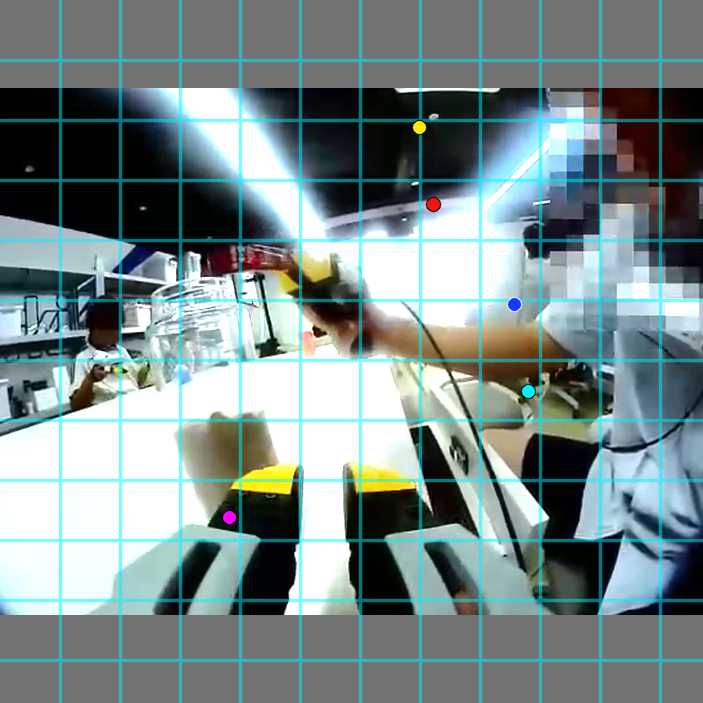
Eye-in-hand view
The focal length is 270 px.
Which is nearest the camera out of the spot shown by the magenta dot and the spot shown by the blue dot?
The spot shown by the magenta dot
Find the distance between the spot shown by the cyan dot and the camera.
0.727 m
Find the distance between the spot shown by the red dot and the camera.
3.943 m
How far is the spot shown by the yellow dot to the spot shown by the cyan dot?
2.635 m
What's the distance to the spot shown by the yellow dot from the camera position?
1.942 m
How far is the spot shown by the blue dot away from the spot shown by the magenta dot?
0.877 m
